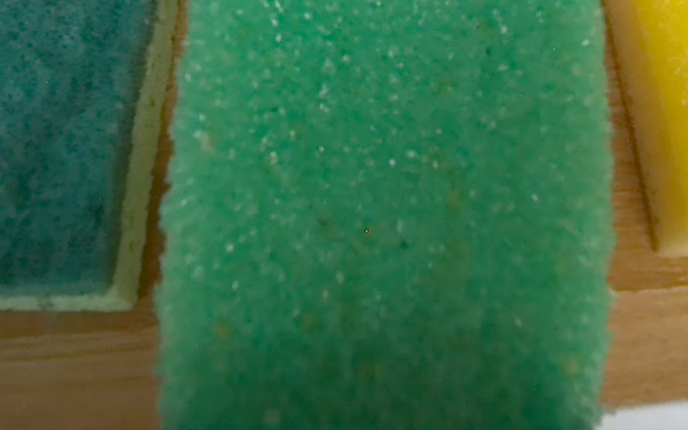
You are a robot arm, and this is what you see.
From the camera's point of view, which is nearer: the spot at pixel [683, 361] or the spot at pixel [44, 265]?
the spot at pixel [44, 265]

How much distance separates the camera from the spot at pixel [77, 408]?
around 5.3 inches

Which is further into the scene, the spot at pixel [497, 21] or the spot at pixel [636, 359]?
the spot at pixel [636, 359]

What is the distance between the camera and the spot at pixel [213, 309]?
around 3.3 inches

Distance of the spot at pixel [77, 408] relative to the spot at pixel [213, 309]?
around 2.6 inches

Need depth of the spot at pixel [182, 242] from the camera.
around 3.4 inches

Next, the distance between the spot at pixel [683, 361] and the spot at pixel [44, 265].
around 5.3 inches

